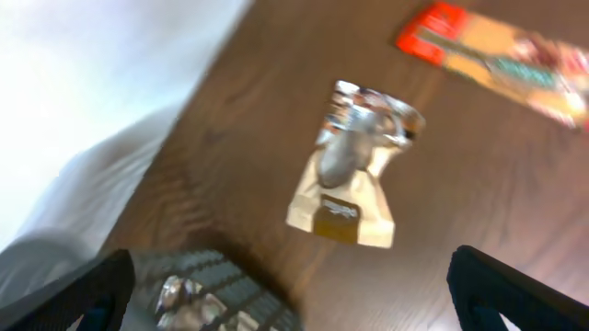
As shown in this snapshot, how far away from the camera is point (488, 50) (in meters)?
0.384

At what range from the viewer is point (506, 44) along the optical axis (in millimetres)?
377

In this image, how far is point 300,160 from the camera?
475 millimetres

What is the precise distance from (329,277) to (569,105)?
0.379 metres

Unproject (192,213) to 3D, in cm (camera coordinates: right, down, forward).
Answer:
(-17.2, 8.6, 51.8)

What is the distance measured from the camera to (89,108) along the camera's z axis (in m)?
0.397

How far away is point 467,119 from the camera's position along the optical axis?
41.4 cm

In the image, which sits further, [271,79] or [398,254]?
[271,79]

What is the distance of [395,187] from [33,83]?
1.526 feet

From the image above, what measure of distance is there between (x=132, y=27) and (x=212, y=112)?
7.11 inches

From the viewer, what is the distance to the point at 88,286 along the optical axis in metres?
0.074

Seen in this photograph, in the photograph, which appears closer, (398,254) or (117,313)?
(117,313)

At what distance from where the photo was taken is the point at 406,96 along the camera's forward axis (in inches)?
17.36

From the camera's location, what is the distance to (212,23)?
19.72 inches

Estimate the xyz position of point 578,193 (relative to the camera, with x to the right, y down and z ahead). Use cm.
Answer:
(35.9, 3.7, 37.0)

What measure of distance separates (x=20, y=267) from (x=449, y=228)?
2.036 ft

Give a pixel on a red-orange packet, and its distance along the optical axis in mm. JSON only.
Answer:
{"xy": [506, 60], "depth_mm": 375}

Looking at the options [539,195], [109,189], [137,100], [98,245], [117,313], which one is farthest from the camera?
[98,245]
